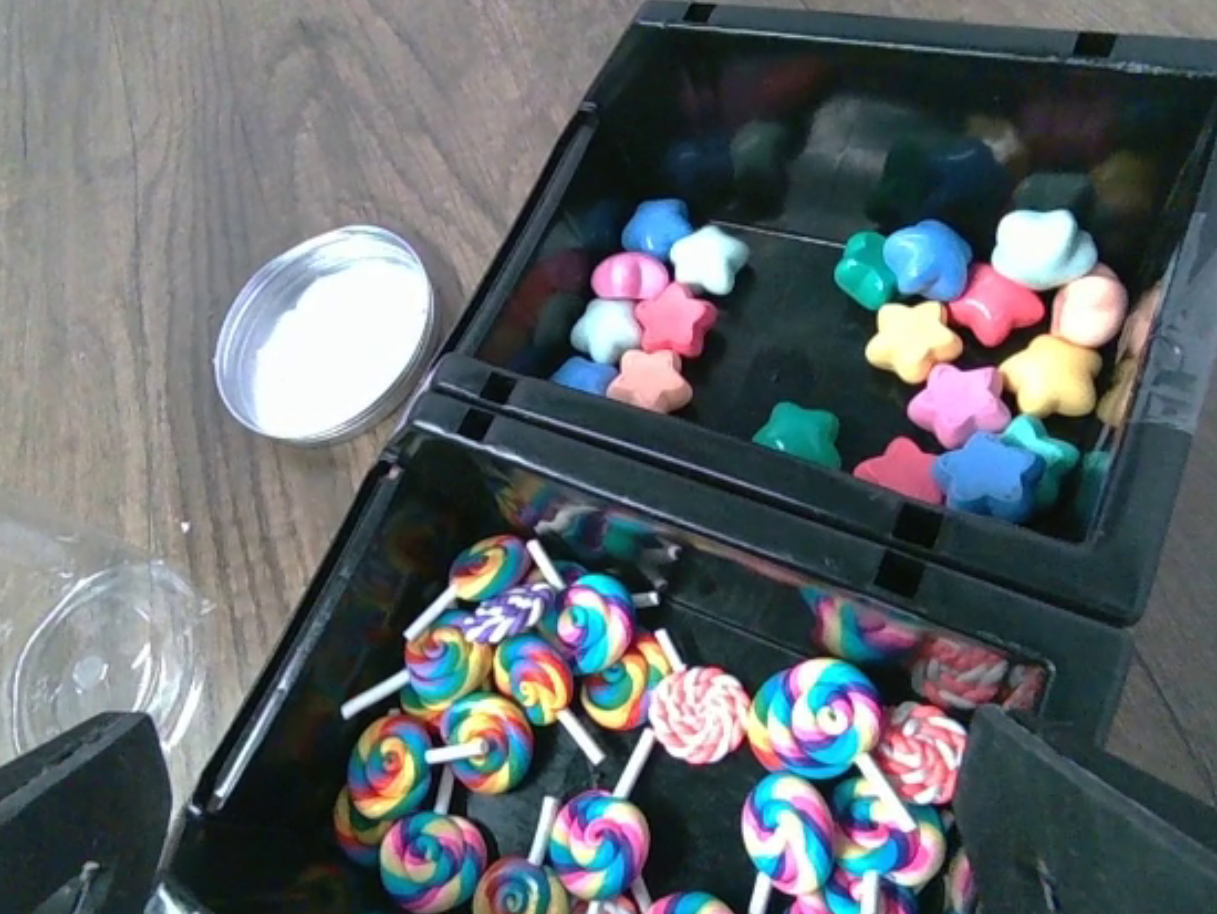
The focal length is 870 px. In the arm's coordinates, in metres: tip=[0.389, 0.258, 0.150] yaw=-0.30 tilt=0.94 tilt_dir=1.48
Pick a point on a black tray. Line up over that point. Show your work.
Black tray: at (853, 85)
Going straight down, the gripper lands at: (706, 831)
Offset right in the image ≈ 0.056 m
Offset up in the image ≈ 0.162 m
Image right, in the arm's axes = (cos(yaw), sin(yaw)) = (cos(-0.30), sin(-0.30)) = (0.955, -0.296)
Image up, in the arm's axes = (-sin(yaw), cos(yaw)) = (0.296, 0.955)
Move = offset right × image right + offset up × image up = 0.056 × (0.955, -0.296) + 0.162 × (0.296, 0.955) = (0.101, 0.138) m
Target = tip + move = (0.389, 0.258) + (0.101, 0.138) = (0.490, 0.396) m
Length of the move = √(0.101² + 0.138²) = 0.171 m
Already lined up (within 0.02 m)? 0.171 ≥ 0.02, so no
